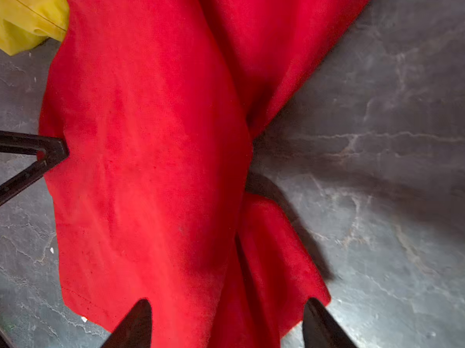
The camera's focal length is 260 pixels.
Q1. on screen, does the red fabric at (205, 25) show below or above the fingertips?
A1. above

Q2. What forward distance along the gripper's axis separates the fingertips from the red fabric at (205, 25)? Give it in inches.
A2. ~2.6 inches

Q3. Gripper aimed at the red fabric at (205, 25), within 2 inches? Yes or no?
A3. no

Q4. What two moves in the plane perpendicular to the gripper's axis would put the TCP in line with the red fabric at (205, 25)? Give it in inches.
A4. left 0.2 inches, up 3.5 inches

